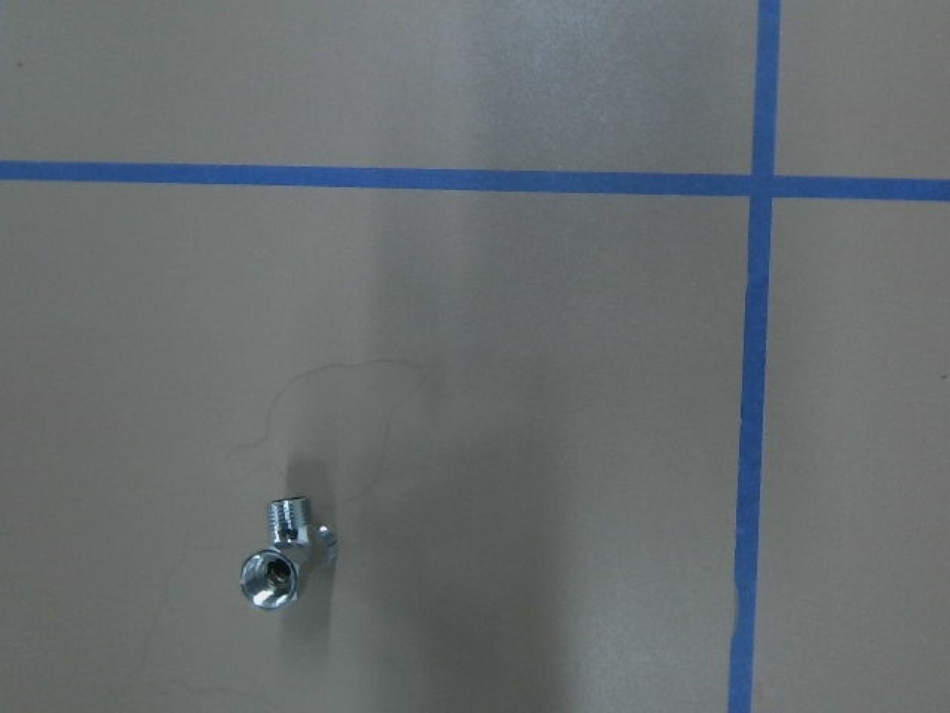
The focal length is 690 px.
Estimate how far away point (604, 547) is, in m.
0.320
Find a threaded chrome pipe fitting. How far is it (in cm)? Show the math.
Position in the image: (302, 548)
Endpoints: (242, 592), (311, 523)
Span in pixels = sqrt((311 - 242)**2 + (592 - 523)**2) = 98 px
Actual span ~ 4.1 cm
Depth = focal length * actual span / span in pixels = 690 * 4.1 / 98 = 28.9 cm
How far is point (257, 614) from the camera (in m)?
0.336
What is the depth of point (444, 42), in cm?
34.0
